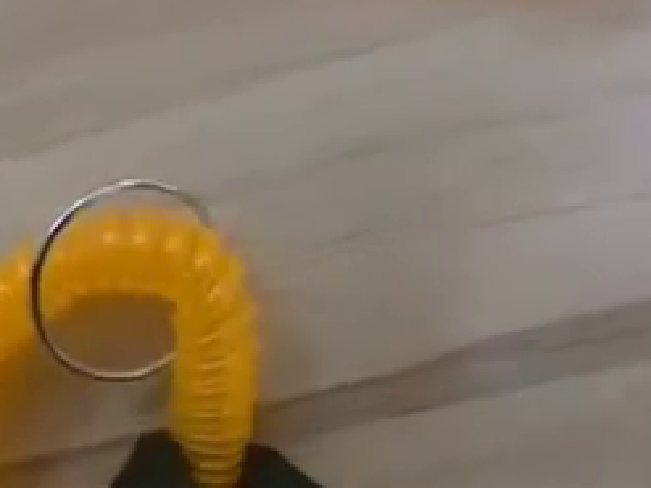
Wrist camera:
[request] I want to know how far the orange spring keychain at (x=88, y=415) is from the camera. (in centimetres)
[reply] 11.8 cm
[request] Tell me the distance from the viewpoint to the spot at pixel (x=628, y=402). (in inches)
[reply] 5.0 in
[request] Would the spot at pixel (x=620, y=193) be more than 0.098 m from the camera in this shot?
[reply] yes
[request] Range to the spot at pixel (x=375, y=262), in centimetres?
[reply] 12.4 cm
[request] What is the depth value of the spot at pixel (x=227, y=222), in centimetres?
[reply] 12.2 cm
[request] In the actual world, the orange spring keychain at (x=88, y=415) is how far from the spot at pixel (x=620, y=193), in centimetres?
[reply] 7.9 cm
